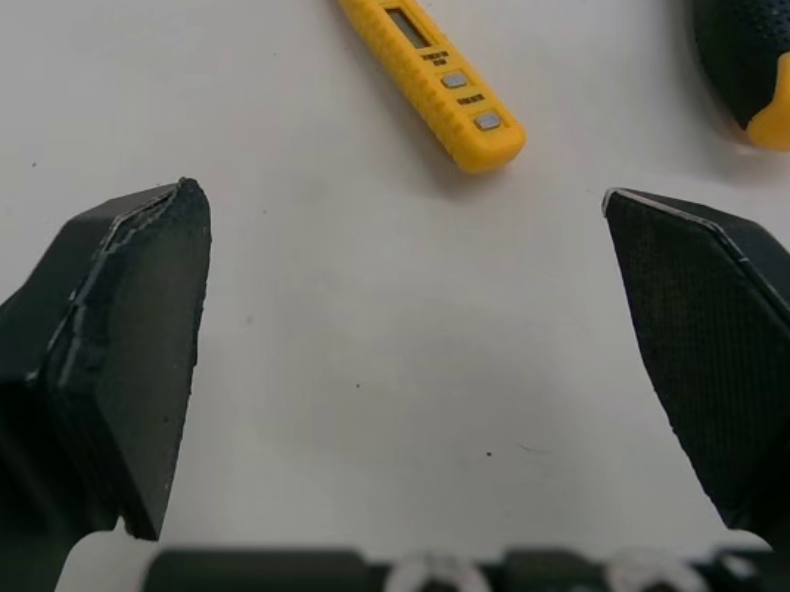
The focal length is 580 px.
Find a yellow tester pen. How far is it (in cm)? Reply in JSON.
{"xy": [460, 109], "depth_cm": 15.1}
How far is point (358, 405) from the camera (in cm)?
12.9
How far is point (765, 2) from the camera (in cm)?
15.7
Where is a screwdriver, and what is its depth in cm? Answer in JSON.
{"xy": [768, 43], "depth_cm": 15.2}
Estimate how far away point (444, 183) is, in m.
0.161
